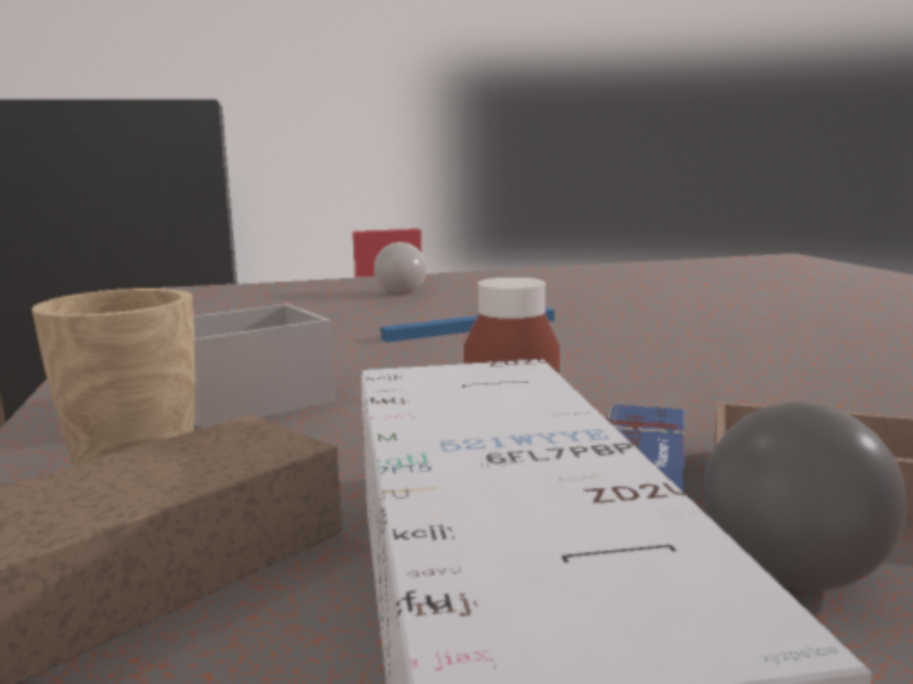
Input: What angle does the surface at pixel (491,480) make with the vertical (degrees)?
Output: approximately 90°
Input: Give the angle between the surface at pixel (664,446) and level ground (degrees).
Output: approximately 0°
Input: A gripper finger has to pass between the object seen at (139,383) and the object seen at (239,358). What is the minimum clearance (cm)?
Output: approximately 5.0 centimetres
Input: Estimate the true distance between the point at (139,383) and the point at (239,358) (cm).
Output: approximately 12.2 centimetres
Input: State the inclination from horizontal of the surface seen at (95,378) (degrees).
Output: approximately 85°
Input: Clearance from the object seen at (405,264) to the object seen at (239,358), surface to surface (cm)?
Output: approximately 29.5 centimetres
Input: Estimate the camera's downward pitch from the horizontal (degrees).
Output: approximately 14°
